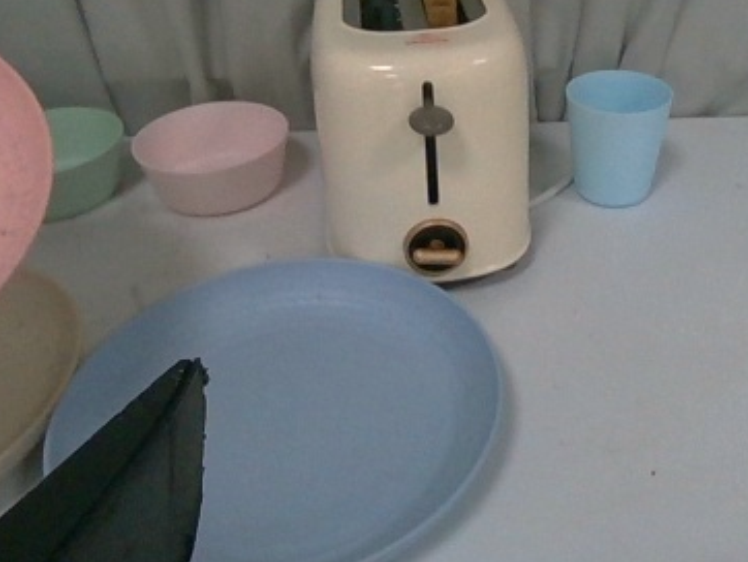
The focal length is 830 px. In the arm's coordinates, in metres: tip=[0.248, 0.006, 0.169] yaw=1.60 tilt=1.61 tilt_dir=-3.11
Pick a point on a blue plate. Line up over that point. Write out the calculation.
Blue plate: pixel (277, 420)
Going straight down, the gripper lands: below the image
Offset right in the image ≈ -0.104 m
Offset up in the image ≈ 0.250 m
Image right, in the arm's axes = (cos(yaw), sin(yaw)) = (cos(1.60), sin(1.60)) = (-0.029, 1.000)
Image up, in the arm's axes = (-sin(yaw), cos(yaw)) = (-1.000, -0.029)
Move = offset right × image right + offset up × image up = -0.104 × (-0.029, 1.000) + 0.250 × (-1.000, -0.029) = (-0.247, -0.111) m
Target = tip + move = (0.248, 0.006) + (-0.247, -0.111) = (0.001, -0.105) m
Length of the move = √((-0.247)² + (-0.111)²) = 0.271 m
Lined up before the move (within 0.02 m)? 0.271 ≥ 0.02, so no
